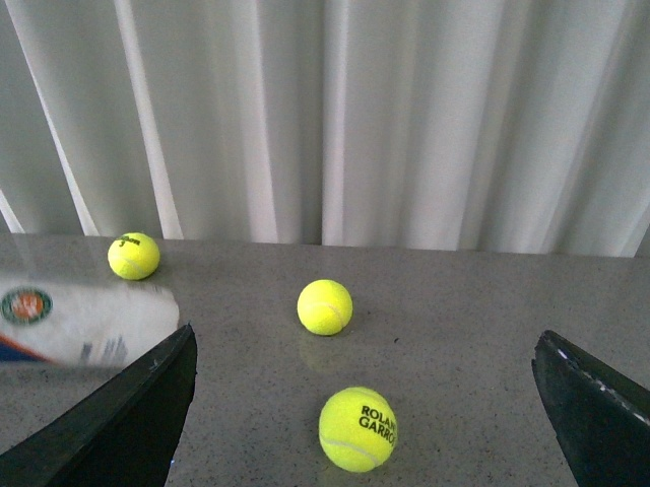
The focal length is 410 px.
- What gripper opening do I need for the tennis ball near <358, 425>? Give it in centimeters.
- 6.6 cm
